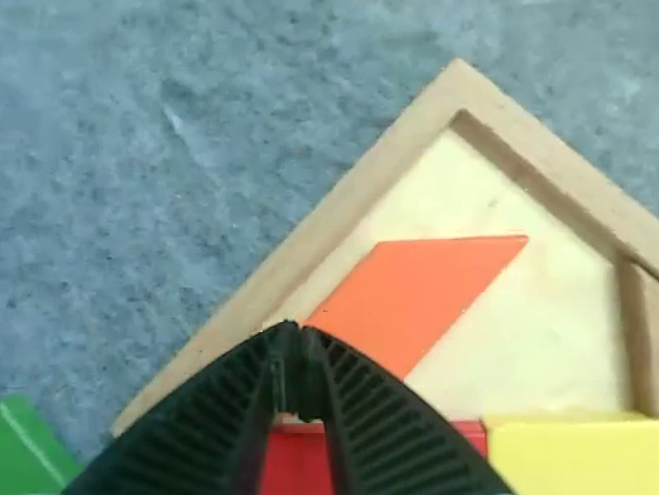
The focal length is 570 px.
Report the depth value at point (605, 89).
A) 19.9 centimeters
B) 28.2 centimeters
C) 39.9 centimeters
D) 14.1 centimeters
D) 14.1 centimeters
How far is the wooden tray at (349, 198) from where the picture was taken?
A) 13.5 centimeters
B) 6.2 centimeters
A) 13.5 centimeters
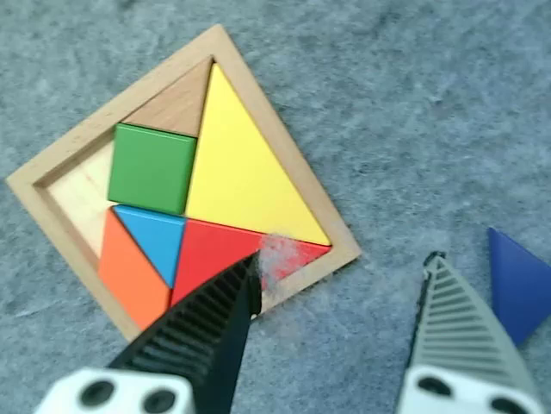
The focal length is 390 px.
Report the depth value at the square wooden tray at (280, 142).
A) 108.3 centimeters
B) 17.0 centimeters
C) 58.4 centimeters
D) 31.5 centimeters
B) 17.0 centimeters
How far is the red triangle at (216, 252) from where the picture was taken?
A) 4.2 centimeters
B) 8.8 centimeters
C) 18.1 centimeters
C) 18.1 centimeters
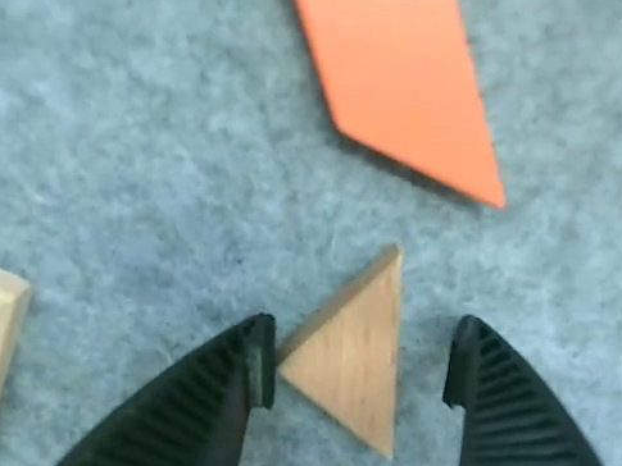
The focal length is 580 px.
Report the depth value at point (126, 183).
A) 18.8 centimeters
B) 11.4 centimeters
B) 11.4 centimeters
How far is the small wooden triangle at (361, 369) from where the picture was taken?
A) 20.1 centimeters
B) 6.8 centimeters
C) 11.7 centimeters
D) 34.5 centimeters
C) 11.7 centimeters
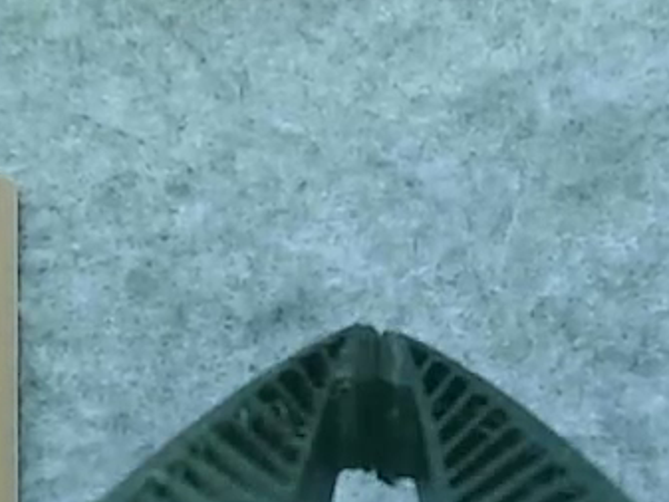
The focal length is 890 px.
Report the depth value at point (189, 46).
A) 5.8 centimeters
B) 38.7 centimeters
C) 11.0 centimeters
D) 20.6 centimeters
D) 20.6 centimeters
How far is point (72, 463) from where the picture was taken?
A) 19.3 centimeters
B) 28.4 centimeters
A) 19.3 centimeters
